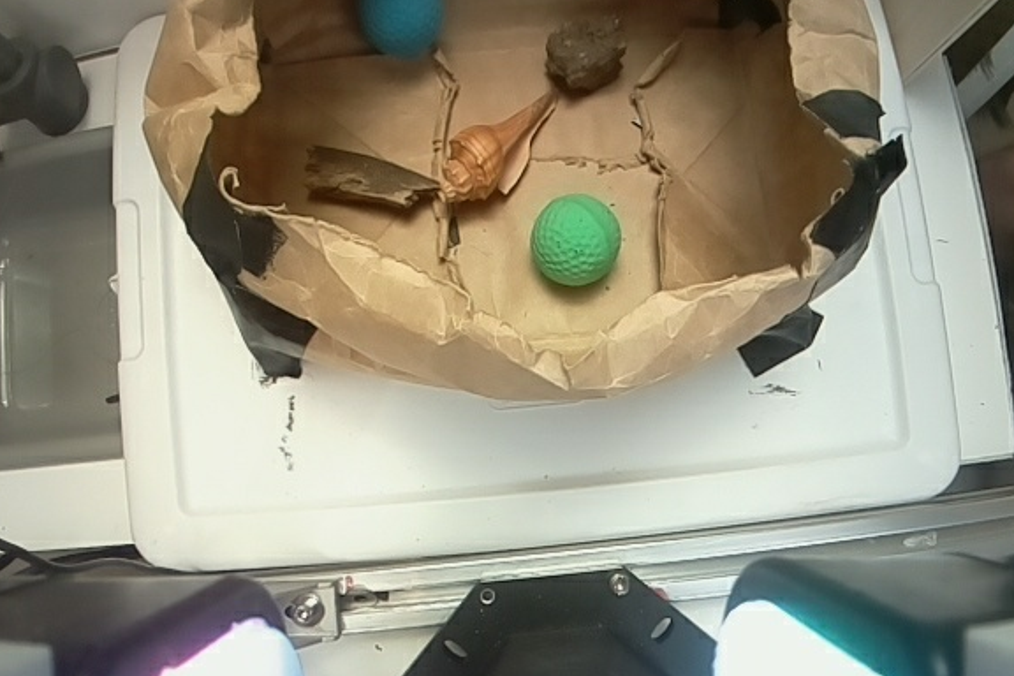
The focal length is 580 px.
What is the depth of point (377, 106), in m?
0.29
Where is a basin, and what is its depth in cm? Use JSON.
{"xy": [23, 312], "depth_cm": 31.9}
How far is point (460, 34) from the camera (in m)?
0.29
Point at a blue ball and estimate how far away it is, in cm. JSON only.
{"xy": [398, 14], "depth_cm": 25.5}
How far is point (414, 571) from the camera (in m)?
0.28
